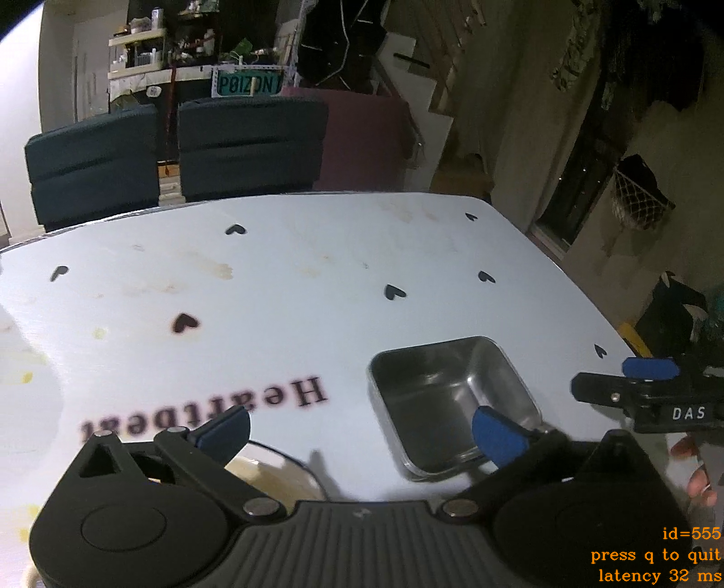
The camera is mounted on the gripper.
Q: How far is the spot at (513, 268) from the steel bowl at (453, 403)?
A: roughly 30.1 centimeters
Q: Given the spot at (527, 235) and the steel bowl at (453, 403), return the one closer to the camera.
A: the steel bowl at (453, 403)
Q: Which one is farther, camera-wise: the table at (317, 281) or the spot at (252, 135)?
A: the spot at (252, 135)
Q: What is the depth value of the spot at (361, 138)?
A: roughly 165.5 centimeters
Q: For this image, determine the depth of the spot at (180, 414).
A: roughly 24.0 centimeters
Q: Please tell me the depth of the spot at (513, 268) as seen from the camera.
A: roughly 49.8 centimeters
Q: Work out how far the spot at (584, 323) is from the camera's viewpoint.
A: roughly 44.9 centimeters
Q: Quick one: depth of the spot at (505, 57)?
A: roughly 179.2 centimeters
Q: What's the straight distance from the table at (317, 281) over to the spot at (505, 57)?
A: roughly 277.0 centimeters
